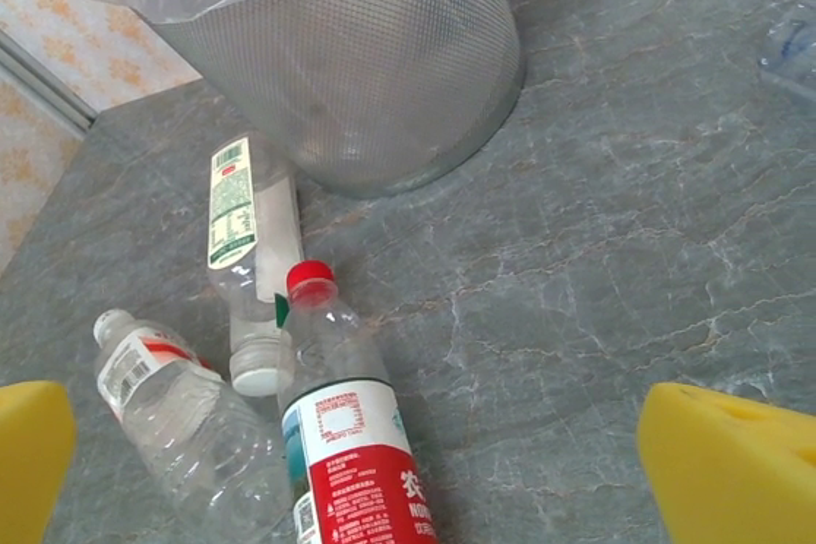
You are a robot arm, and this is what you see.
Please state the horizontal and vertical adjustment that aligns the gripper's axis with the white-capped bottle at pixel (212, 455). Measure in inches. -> 3.1 to the left, then 7.7 down
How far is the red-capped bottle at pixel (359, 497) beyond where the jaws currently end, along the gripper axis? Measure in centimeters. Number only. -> 10.2
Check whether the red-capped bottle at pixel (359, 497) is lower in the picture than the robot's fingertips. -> yes
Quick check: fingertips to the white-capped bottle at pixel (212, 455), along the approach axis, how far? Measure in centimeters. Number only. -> 15.1
